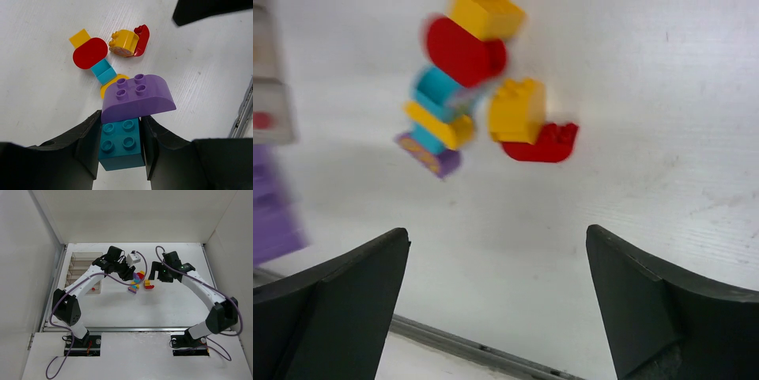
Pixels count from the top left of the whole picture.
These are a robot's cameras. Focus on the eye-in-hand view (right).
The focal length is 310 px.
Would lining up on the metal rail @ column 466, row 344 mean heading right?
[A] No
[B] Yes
[A] No
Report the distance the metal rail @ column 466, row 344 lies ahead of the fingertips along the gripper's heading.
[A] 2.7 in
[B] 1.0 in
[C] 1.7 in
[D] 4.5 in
[B] 1.0 in
